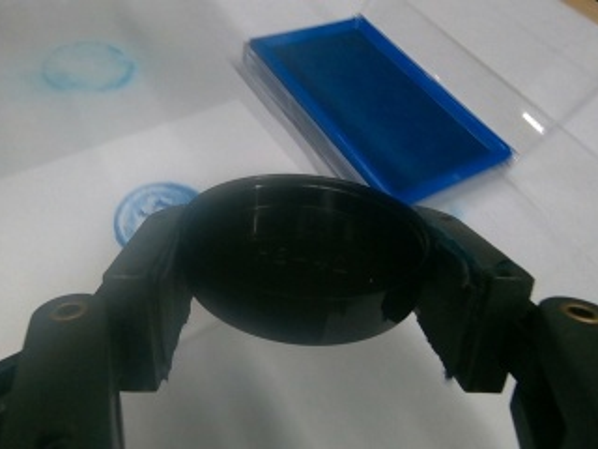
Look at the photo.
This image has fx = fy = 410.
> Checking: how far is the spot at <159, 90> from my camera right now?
Approx. 21.6 centimetres.
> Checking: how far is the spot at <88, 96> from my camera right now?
Approx. 20.4 centimetres.
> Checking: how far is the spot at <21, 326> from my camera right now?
Approx. 13.6 centimetres.
